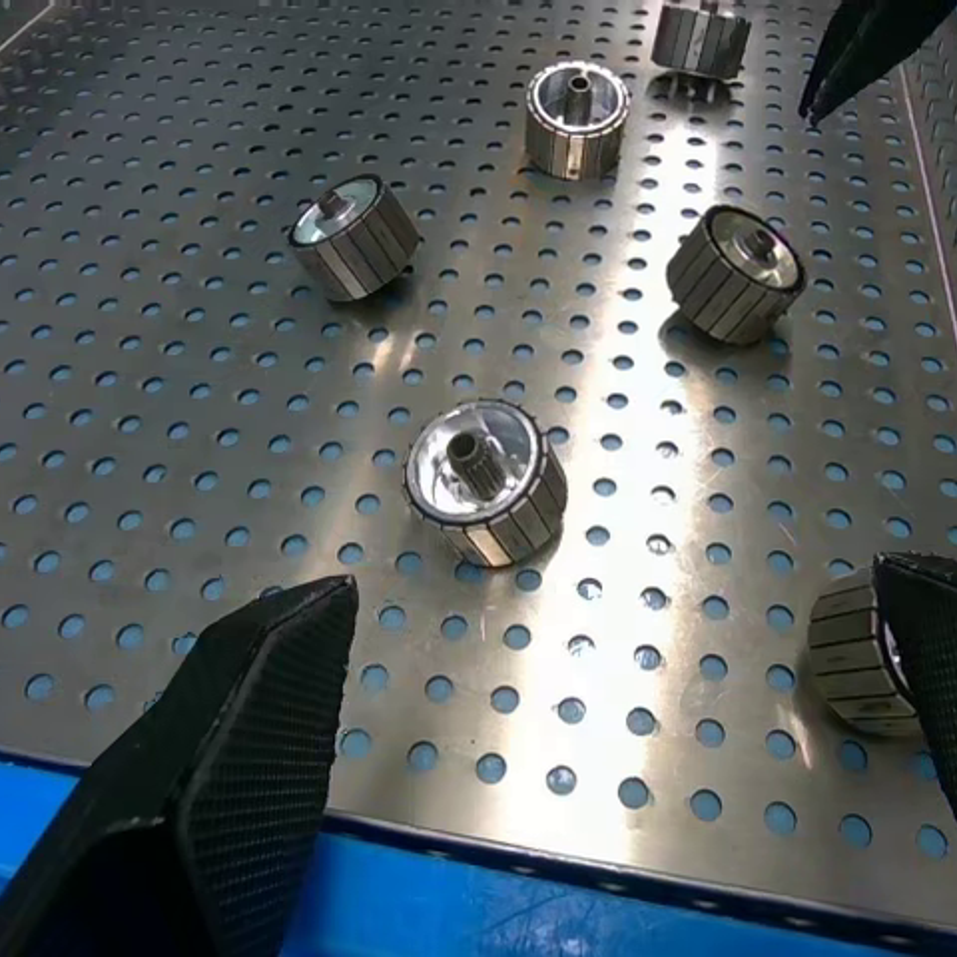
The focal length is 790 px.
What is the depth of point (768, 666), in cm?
18.6
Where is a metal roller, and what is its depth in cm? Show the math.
Location: (483, 477)
Edges: (431, 422), (548, 539)
Span in pixels = √((548 − 431)² + (539 − 422)²) = 165 px
Physical span ≈ 4.1 cm
Depth = focal length × physical span / span in pixels = 790 × 4.1 / 165 = 19.6 cm
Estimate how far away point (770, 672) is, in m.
0.186
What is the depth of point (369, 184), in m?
0.247
